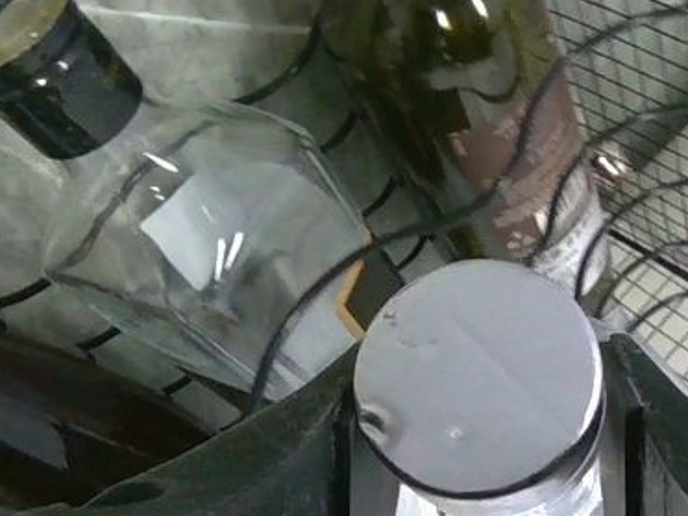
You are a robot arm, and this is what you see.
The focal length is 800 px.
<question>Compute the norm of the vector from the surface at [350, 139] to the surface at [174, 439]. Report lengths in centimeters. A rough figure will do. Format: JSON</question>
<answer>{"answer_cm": 13}</answer>
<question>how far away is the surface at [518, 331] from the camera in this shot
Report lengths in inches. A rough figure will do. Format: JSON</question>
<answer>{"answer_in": 4}</answer>
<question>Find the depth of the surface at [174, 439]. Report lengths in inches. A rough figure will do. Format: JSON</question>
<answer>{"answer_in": 11}</answer>
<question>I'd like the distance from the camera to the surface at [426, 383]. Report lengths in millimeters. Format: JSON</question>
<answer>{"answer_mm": 106}</answer>
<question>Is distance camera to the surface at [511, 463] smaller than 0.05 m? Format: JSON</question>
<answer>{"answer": false}</answer>
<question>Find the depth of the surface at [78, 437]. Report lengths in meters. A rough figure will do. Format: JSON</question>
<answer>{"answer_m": 0.25}</answer>
